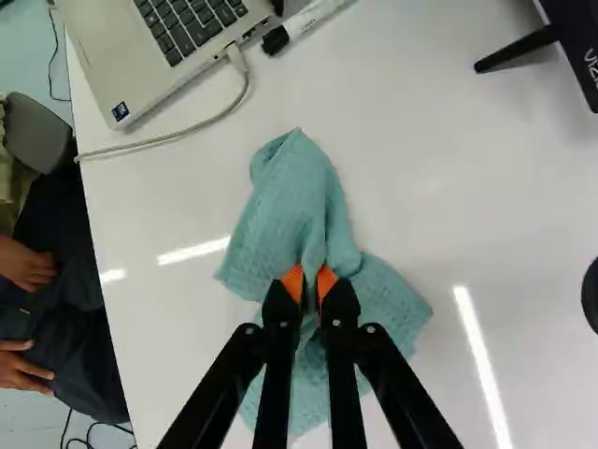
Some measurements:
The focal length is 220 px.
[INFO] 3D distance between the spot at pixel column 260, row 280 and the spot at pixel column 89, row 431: 1744 millimetres
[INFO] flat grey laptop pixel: column 112, row 52
